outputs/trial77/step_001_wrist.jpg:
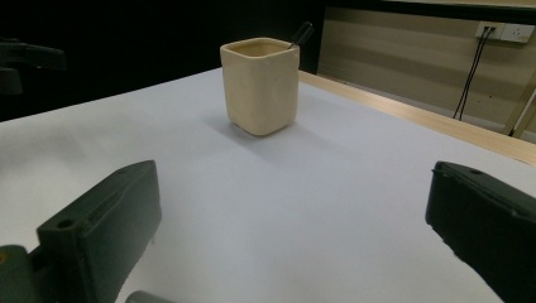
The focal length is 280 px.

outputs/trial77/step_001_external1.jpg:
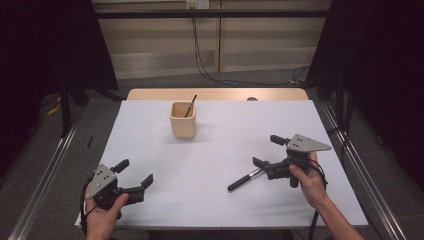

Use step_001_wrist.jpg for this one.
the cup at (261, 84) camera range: 32.6 centimetres
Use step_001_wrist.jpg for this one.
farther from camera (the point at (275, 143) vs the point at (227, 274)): the point at (275, 143)
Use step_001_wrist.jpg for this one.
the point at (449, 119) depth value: 44.3 centimetres
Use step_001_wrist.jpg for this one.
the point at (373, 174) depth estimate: 30.2 centimetres
